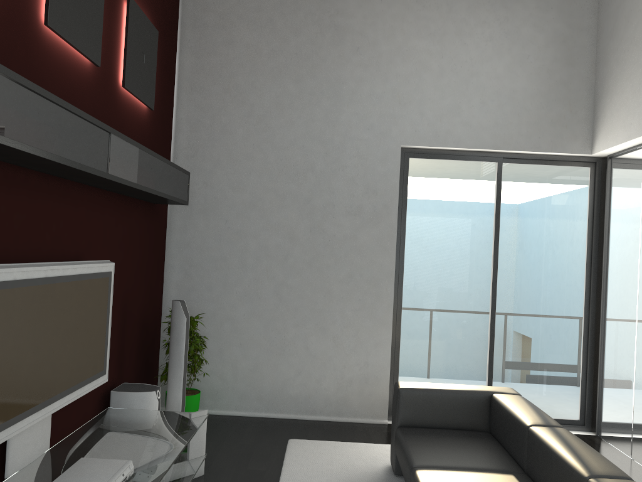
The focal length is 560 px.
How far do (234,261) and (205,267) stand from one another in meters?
0.29

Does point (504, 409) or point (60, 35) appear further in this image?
point (504, 409)

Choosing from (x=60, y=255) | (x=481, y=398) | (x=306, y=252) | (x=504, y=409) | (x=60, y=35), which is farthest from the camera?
(x=306, y=252)

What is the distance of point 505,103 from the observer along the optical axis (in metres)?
5.42

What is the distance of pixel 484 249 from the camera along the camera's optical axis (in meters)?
5.50

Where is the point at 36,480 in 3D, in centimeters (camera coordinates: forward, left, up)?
(274, 141, -118)

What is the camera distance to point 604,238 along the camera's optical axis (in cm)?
538

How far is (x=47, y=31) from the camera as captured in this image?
305 centimetres

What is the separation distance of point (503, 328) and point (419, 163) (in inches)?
72.3

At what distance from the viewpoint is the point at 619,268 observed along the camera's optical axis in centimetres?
510

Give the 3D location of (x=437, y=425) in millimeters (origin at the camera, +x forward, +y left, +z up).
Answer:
(4061, -850, -1349)

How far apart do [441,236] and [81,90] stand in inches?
137

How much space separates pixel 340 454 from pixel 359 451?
0.60 ft

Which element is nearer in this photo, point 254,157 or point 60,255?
point 60,255

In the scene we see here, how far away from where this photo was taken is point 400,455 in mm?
3675

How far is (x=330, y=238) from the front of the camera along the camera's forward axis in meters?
5.42

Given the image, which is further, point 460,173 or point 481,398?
point 460,173

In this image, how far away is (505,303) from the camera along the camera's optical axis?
5.51 meters

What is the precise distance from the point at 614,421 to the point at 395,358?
2036 millimetres

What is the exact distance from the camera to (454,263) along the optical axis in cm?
550

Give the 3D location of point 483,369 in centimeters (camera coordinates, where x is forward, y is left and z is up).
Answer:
(548, -160, -127)

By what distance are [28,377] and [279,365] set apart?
9.76ft

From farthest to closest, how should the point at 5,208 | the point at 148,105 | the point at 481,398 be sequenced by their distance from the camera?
the point at 148,105 > the point at 481,398 > the point at 5,208
